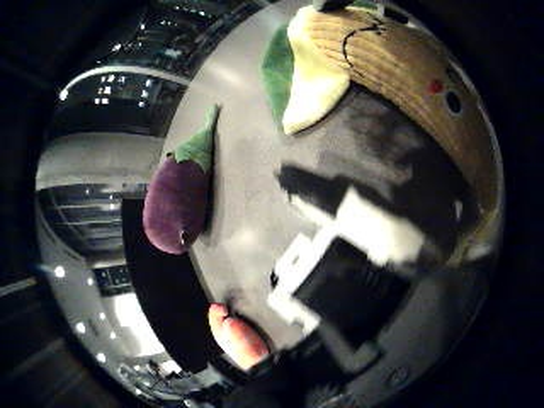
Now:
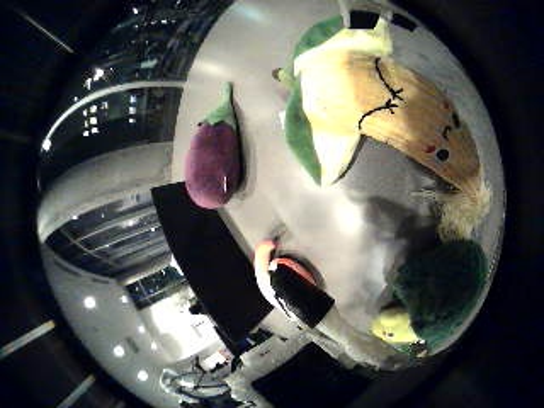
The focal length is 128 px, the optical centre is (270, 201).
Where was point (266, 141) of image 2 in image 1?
[237, 197]
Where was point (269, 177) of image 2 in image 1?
[234, 239]
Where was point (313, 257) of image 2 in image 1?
[269, 328]
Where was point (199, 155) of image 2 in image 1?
[159, 198]
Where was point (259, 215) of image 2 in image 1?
[220, 269]
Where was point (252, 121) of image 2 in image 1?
[228, 164]
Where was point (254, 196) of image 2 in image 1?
[217, 248]
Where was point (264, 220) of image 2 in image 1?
[225, 276]
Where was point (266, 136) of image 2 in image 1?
[238, 191]
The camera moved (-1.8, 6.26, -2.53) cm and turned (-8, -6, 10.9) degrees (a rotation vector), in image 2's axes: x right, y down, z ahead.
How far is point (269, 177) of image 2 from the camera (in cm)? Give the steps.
Match in image 1: (234, 239)
Lens distortion: small
With the camera's turn undone = (234, 239) rotated by (8, 6, -10.9) degrees = (255, 224)
Shift in y = 224 - 177 = 47 px
Pixels from centre = 224 - 201 = 23 px
Depth = (focal length × move down - pixels from centre × move ahead) / shift = (128 × 6.26 - 23 × (-2.53)) / 47 = (801.28 - (-58.19)) / 47 = 859.47 / 47 = 18.3 cm
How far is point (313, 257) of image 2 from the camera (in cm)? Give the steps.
Match in image 1: (269, 328)
Lens distortion: too large to triangulate
Depth by eye ≈ 16.2 cm
